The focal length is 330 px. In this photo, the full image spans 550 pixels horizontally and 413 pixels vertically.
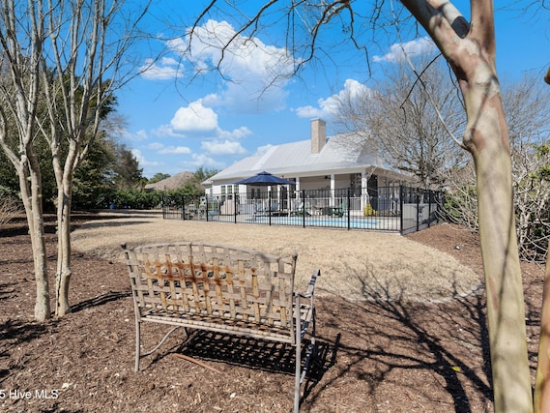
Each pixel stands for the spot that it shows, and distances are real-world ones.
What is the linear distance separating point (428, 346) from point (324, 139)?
74.9ft

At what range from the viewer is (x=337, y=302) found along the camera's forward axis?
15.1ft

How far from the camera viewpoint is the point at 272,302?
240cm

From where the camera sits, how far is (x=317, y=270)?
296 cm

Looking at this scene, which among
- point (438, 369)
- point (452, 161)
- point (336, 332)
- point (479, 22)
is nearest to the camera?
point (479, 22)

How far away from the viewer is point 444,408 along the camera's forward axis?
2.29 m

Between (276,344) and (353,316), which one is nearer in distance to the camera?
(276,344)

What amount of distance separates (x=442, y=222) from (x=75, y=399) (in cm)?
1468

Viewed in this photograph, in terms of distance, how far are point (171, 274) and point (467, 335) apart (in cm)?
331

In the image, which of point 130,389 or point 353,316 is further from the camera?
point 353,316

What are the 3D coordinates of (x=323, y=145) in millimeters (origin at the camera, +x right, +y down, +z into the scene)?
(3704, -4644, 24747)

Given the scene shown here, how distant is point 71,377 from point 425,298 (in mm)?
4529

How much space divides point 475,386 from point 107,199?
38.9 metres

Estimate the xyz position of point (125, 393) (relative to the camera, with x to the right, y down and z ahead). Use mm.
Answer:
(-1098, 1369, 2402)

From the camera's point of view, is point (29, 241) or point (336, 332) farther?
point (29, 241)

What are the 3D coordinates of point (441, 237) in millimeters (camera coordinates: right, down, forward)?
(5228, 971, 10138)

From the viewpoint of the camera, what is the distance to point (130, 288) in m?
4.83

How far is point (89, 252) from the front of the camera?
8.11m

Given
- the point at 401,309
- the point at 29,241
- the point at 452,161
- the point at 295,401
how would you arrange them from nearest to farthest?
the point at 295,401
the point at 401,309
the point at 29,241
the point at 452,161

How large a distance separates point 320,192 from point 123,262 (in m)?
16.8

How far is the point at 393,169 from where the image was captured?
19.0m

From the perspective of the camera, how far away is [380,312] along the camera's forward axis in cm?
426

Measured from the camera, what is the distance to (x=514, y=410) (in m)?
1.30
